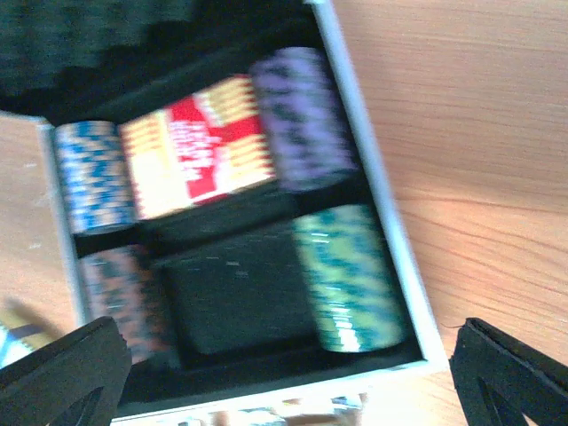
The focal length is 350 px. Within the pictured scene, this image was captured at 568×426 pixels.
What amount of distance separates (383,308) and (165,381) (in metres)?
0.14

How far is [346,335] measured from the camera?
16.5cm

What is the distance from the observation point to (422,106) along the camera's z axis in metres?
0.20

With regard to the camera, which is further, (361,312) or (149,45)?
(149,45)

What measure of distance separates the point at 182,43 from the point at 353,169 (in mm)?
123

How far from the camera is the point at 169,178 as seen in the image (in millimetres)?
215

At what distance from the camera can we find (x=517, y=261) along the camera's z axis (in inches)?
7.32

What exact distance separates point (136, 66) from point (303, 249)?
14.9 centimetres

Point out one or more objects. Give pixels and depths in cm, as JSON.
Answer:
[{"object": "red-and-yellow card box", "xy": [209, 155], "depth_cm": 20.9}]

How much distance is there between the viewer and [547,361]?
65 mm

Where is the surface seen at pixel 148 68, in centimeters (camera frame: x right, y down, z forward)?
(-8.2, -8.6, 20.7)

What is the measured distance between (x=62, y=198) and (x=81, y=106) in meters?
0.06

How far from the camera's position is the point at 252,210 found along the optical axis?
22.2cm

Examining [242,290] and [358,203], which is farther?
[242,290]

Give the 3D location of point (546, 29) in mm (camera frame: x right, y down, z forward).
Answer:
(143, -99, 188)

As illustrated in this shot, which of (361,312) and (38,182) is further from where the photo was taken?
(38,182)

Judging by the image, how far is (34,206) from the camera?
278 mm

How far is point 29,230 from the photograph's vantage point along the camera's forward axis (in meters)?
0.28
